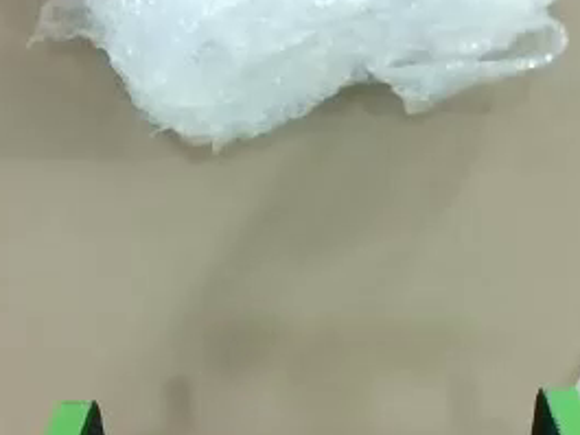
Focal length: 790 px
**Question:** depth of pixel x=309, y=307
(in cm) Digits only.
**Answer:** 26.6

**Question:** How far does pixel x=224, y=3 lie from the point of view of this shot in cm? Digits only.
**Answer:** 19.0

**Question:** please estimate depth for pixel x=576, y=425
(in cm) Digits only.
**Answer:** 11.7

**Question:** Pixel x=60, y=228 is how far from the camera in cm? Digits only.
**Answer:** 25.8

